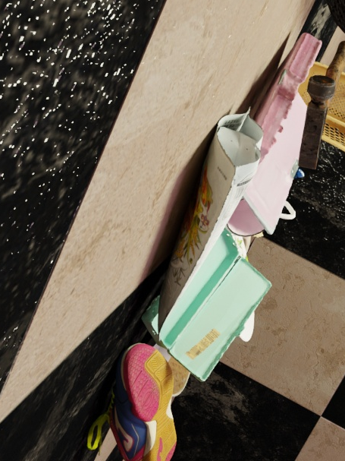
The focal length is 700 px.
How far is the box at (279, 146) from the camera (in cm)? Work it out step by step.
Edges: (305, 33), (267, 233)
Actual size ~ 26.8 cm
Size in pixels = sqrt((305 - 267)**2 + (233 - 33)**2) = 204 px
Depth = focal length * actual size / size in pixels = 700 * 26.8 / 204 = 92.0 cm
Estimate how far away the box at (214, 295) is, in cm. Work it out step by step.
Edges: (241, 243), (154, 341)
Actual size ~ 18.5 cm
Size in pixels = sqrt((241 - 154)**2 + (341 - 243)**2) = 131 px
Depth = focal length * actual size / size in pixels = 700 * 18.5 / 131 = 98.9 cm
